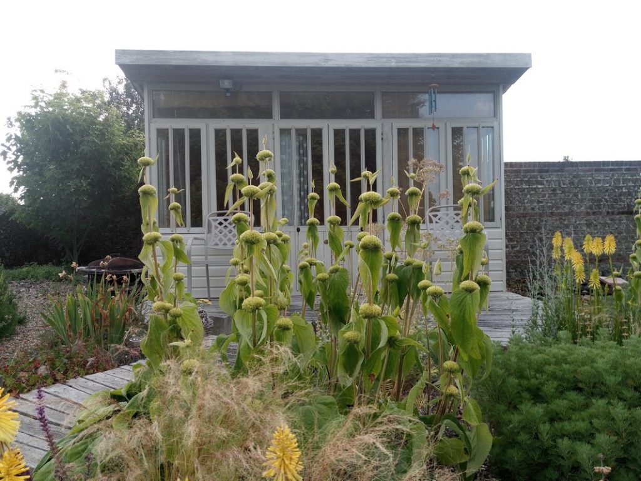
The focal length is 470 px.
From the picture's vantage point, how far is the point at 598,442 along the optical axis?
1317mm

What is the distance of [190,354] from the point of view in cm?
130

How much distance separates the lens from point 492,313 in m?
4.65

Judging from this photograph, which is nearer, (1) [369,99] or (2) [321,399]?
(2) [321,399]

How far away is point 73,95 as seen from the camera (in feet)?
32.0

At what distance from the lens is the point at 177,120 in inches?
222

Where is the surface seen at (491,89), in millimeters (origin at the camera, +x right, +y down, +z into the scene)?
(2138, -1891, 5918)

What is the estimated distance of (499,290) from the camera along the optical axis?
596cm

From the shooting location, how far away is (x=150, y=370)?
1444 millimetres

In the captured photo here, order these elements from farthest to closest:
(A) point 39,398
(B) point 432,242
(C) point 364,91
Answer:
1. (C) point 364,91
2. (B) point 432,242
3. (A) point 39,398

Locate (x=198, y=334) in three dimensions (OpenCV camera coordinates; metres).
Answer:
(-0.37, 0.29, 1.44)

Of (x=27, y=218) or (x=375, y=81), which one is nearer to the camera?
(x=375, y=81)

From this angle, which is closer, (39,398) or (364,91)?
(39,398)

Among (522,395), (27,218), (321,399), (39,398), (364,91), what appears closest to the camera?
(39,398)

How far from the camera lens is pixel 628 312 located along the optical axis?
2.67m

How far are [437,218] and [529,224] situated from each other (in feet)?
9.59

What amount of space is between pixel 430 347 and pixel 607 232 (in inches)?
294

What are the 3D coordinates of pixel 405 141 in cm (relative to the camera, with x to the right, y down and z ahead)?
(108, -125, 595)

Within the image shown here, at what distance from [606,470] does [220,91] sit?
555 cm

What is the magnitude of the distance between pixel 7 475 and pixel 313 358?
0.94 m

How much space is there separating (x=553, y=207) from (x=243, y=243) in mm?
7725

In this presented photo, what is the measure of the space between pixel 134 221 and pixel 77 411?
9.76 metres

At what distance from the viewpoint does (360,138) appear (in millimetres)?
5895
